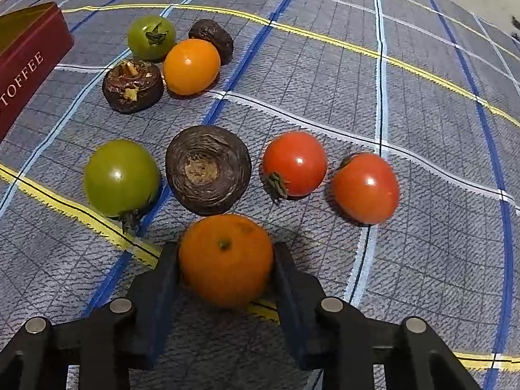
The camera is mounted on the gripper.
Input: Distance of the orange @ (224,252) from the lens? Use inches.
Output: 3.9
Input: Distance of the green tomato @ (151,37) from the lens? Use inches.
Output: 7.4
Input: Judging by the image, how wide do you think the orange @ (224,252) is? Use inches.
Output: 1.4
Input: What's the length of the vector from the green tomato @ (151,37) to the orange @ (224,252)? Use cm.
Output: 16.3
